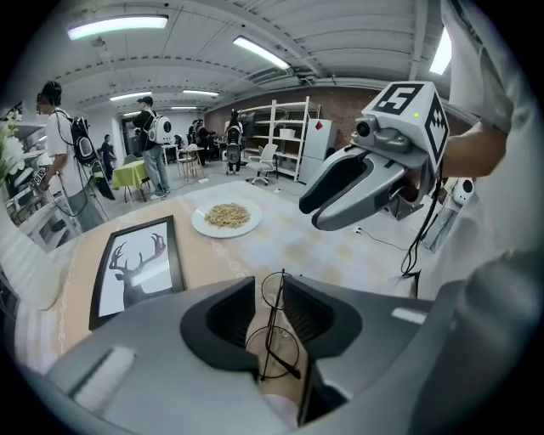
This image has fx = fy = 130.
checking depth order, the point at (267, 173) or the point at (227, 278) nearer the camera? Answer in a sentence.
Between the point at (227, 278) and the point at (267, 173), the nearer to the camera turns out to be the point at (227, 278).
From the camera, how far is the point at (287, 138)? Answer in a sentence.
The point at (287, 138) has a depth from the camera of 2.89 m.
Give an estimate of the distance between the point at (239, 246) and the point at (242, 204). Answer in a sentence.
Measured point to point, the point at (239, 246) and the point at (242, 204) are 0.13 m apart.
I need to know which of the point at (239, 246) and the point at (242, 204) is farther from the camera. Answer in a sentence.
Of the two, the point at (239, 246) and the point at (242, 204), the farther is the point at (242, 204).
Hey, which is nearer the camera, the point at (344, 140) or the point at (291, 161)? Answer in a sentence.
Comparing the point at (344, 140) with the point at (291, 161), the nearer to the camera is the point at (344, 140).
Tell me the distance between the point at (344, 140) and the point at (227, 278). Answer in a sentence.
The distance separating the point at (344, 140) and the point at (227, 278) is roughly 3.46 m.
